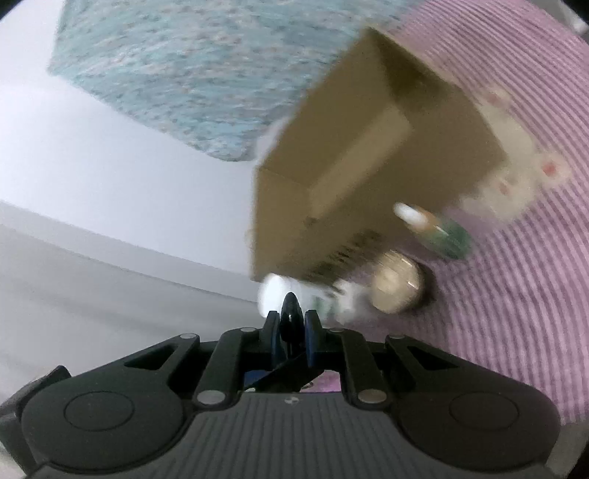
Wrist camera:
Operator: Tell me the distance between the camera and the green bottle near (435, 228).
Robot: 19.8 cm
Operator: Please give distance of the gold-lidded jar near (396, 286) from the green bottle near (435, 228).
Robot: 6.2 cm
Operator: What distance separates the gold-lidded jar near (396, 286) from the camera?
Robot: 23.0 cm
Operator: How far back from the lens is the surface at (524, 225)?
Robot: 16.8 cm
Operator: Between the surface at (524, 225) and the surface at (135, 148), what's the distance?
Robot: 116.2 cm
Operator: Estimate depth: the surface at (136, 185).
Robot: 86.3 cm
